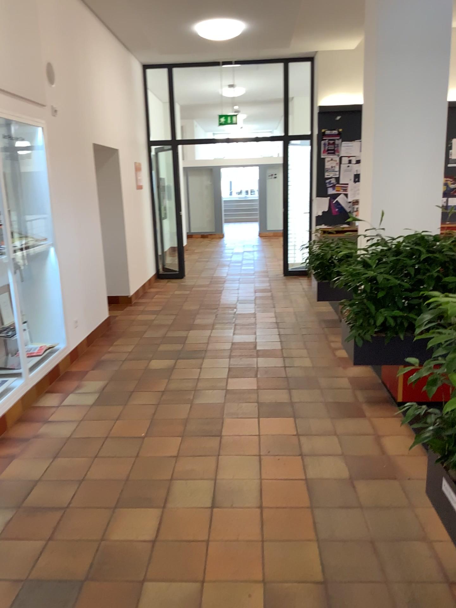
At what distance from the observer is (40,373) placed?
4.14 meters

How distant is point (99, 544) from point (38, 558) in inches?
10.6

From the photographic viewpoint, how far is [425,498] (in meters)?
2.57

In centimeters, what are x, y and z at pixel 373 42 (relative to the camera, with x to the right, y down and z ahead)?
(118, -205, 407)

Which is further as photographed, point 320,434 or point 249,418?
point 249,418

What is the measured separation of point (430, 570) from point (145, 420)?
205cm

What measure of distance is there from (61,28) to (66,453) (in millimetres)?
3785

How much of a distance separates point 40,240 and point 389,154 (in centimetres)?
307

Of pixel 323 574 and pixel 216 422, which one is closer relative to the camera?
pixel 323 574

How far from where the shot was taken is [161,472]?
2908mm

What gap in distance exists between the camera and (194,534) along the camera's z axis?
2.39m

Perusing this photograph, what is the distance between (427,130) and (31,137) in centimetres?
332

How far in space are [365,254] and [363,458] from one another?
1444mm

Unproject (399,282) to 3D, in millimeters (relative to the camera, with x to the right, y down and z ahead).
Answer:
(1171, -100, 3438)

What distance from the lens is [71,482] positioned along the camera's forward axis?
2834 mm

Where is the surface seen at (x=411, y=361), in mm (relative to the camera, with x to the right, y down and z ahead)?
(933, 323, 2562)

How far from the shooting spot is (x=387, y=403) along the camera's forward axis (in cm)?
366

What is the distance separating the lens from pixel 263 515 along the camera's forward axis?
2.51 m

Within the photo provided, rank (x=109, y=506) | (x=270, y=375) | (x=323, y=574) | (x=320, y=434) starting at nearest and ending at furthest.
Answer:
1. (x=323, y=574)
2. (x=109, y=506)
3. (x=320, y=434)
4. (x=270, y=375)

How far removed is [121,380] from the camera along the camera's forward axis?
430 cm

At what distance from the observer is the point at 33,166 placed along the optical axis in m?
4.32

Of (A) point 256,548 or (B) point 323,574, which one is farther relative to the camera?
(A) point 256,548

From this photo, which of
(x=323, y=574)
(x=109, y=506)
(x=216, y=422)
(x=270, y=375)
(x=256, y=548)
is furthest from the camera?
(x=270, y=375)
